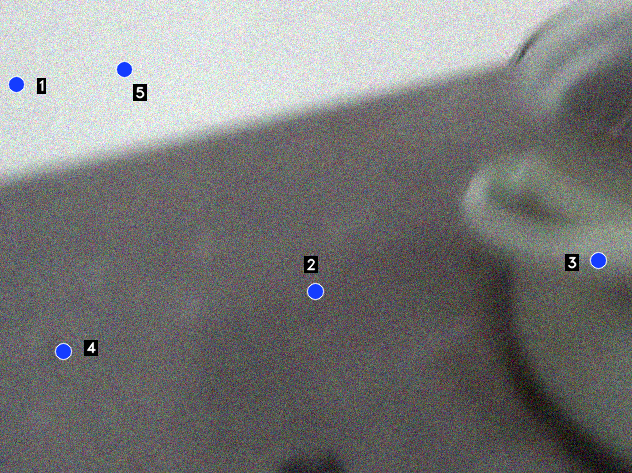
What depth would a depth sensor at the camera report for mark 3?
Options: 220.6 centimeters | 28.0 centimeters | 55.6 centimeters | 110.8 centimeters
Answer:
28.0 centimeters
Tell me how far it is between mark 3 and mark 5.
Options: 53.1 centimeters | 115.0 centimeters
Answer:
53.1 centimeters
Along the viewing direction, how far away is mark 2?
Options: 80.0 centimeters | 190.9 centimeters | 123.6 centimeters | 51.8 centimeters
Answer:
51.8 centimeters
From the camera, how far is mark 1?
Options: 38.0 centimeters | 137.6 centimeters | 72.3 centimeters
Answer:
72.3 centimeters
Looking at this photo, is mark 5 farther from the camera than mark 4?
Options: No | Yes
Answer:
Yes
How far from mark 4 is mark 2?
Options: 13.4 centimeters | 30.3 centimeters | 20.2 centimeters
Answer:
13.4 centimeters
